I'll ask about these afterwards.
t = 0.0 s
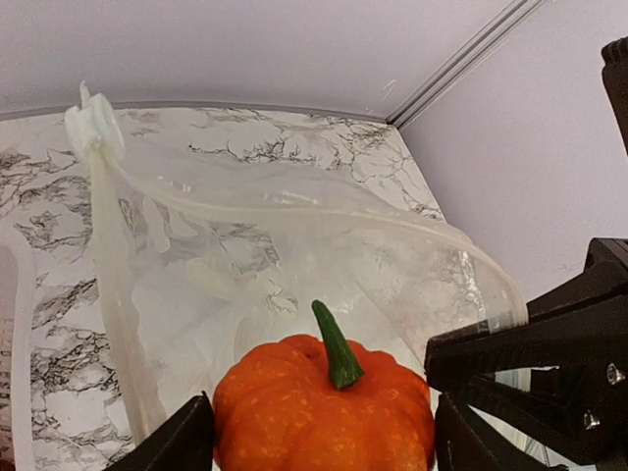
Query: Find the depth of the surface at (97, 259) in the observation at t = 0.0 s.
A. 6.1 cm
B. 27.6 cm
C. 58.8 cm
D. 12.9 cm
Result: B
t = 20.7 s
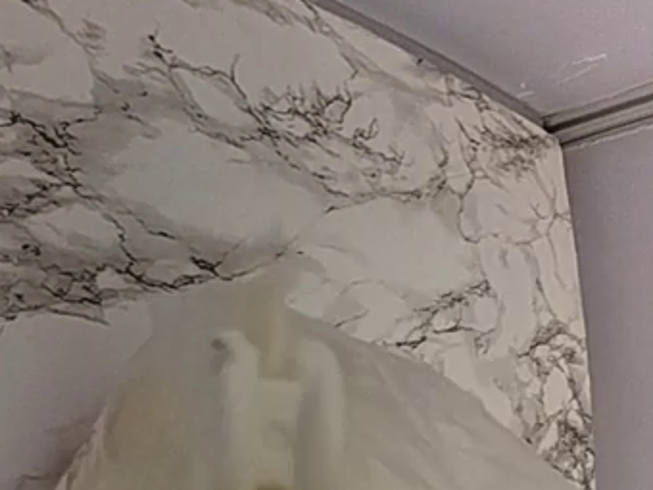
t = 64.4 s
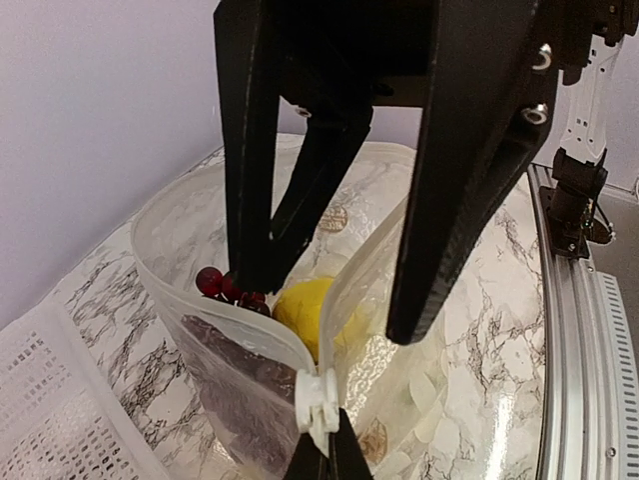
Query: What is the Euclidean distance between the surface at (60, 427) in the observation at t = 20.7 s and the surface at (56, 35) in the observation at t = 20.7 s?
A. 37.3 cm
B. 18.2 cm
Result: B
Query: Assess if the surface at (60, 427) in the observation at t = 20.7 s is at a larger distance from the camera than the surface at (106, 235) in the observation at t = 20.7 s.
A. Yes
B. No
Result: B
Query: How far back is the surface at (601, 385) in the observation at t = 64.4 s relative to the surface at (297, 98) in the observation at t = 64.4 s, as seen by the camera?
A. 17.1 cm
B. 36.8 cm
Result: A
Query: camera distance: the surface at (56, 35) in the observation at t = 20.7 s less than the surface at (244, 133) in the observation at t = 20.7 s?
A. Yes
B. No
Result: A
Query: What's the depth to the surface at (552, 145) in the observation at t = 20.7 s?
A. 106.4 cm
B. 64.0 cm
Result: B
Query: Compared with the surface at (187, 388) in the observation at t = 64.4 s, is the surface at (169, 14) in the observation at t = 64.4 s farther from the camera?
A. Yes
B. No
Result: A
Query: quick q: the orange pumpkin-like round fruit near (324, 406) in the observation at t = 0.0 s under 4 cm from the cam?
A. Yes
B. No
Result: B
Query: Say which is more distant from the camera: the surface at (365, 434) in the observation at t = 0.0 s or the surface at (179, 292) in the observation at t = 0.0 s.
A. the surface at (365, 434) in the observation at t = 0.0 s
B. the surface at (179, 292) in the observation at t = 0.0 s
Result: B
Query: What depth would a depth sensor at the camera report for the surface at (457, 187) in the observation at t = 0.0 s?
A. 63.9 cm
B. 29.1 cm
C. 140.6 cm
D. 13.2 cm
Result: A
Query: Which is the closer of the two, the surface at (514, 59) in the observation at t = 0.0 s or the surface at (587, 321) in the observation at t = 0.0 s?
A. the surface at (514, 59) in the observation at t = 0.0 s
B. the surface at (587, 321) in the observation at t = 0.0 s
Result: B
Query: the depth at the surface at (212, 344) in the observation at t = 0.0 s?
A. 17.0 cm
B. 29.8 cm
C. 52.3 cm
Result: B
